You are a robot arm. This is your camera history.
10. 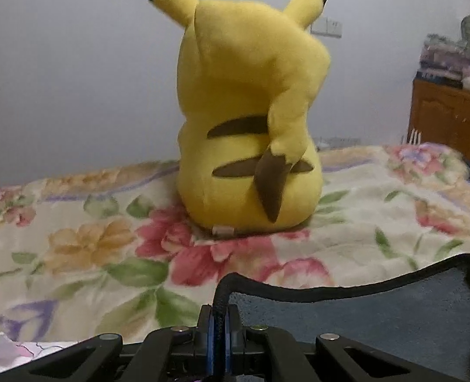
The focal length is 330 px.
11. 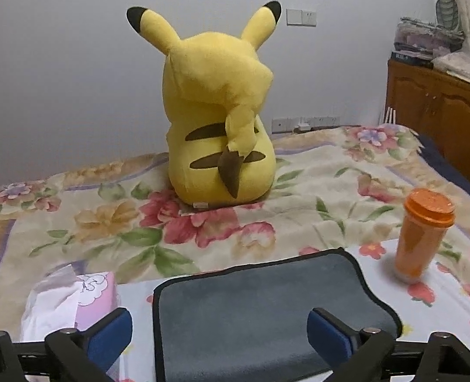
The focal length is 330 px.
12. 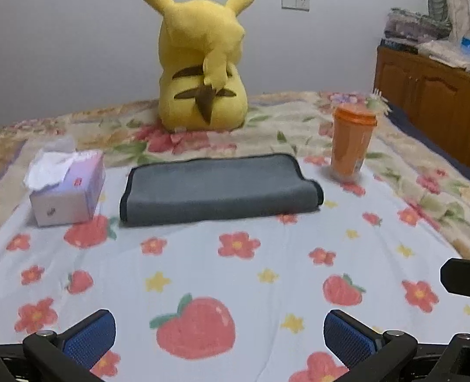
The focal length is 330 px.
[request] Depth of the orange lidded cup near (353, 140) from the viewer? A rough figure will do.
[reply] 55 centimetres
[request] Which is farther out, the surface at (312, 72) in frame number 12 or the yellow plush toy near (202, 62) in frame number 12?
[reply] the surface at (312, 72) in frame number 12
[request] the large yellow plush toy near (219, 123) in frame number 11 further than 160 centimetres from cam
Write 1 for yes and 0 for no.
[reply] 0
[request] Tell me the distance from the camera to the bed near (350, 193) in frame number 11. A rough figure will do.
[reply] 73 centimetres
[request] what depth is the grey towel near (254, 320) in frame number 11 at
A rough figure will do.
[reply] 38 centimetres
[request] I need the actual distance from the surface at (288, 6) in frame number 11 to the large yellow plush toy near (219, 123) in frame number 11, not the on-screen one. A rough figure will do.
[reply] 123 centimetres
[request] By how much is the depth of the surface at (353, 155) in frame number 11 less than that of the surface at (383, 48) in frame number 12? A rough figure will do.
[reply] 88 centimetres
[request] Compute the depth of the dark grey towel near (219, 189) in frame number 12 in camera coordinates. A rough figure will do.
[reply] 50 centimetres
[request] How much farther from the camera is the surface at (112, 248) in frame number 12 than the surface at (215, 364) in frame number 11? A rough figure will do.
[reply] 8 centimetres
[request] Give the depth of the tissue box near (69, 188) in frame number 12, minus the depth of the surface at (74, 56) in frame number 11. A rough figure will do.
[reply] -91 centimetres
